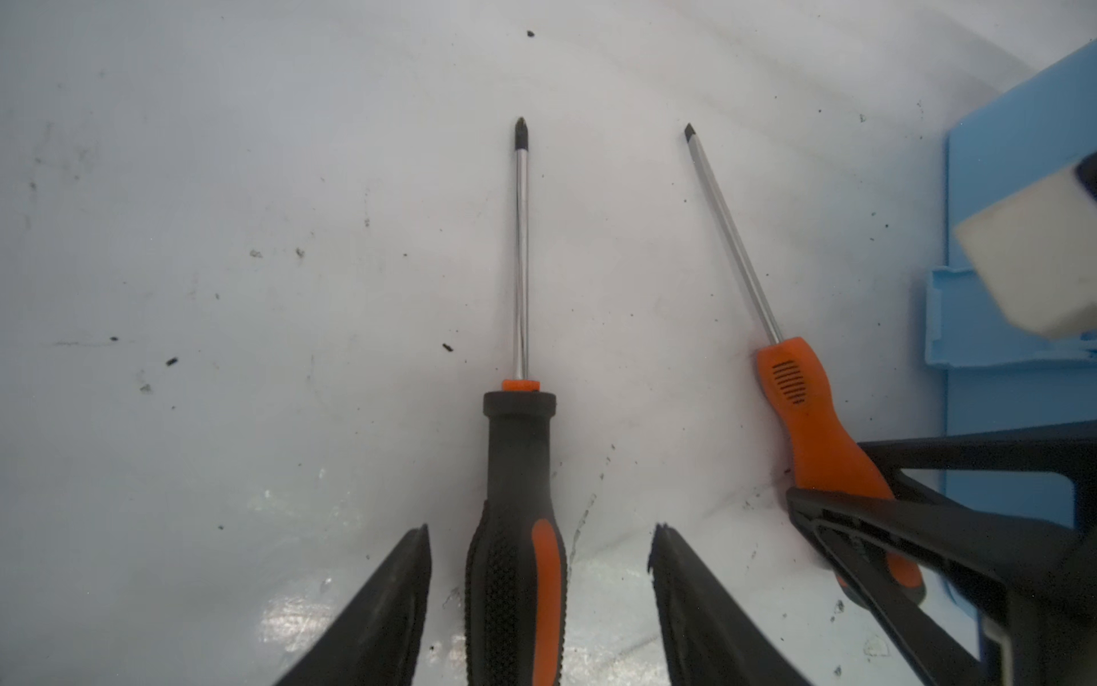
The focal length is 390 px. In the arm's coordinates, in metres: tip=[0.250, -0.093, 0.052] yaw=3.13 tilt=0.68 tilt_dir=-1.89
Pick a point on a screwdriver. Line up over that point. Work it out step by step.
Screwdriver: pixel (516, 567)
Going straight down, the gripper lands at: (523, 529)
Error right in the image ≈ -0.002 m
Error up in the image ≈ -0.009 m
Image right, in the arm's axes = (cos(yaw), sin(yaw)) = (cos(3.13), sin(3.13)) = (-1.000, 0.012)
Image up, in the arm's axes = (-sin(yaw), cos(yaw)) = (-0.012, -1.000)
Move = error right × image right + error up × image up = -0.002 × (-1.000, 0.012) + (-0.009) × (-0.012, -1.000) = (0.002, 0.009) m
New position = tip + move = (0.250, -0.093) + (0.002, 0.009) = (0.252, -0.084) m
Length of the move = √(0.002² + 0.009²) = 0.009 m
Lined up already (within 0.02 m)? 0.009 < 0.02, so yes
